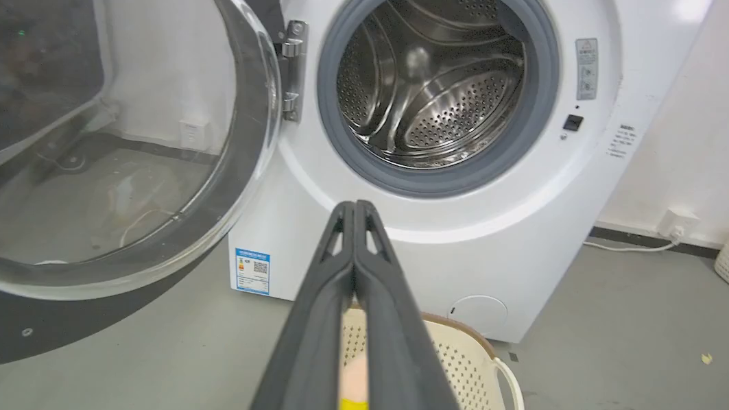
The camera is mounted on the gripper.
Question: What's the z-distance of the spot at <475, 219> from the camera, in mm?
Answer: 567

Question: Camera-to-spot at <655, 299> range, in mm?
Answer: 927

Question: Tell me the distance between the camera and the spot at <608, 5>. Answer in mm.
Answer: 388

